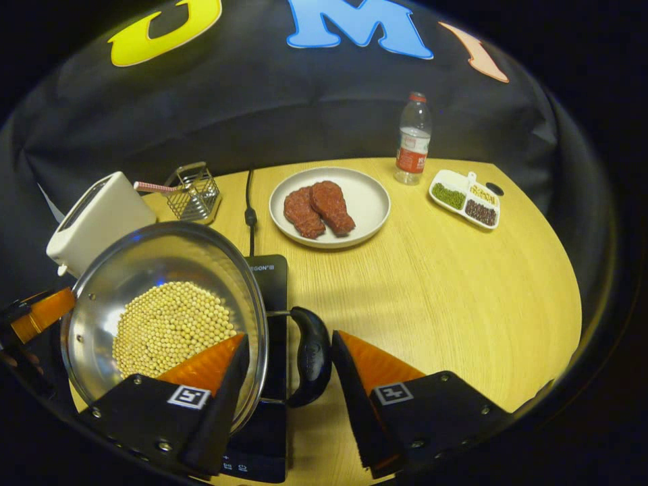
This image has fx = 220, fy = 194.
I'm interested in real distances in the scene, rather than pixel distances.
What is the Euclidean distance between the spot at pixel (156, 283) and the spot at pixel (314, 125)? Approximately 0.474 m.
Give me the range from the camera to the spot at pixel (412, 254). Approximately 0.319 m.
Find the depth of the spot at pixel (156, 283). Approximately 0.205 m.
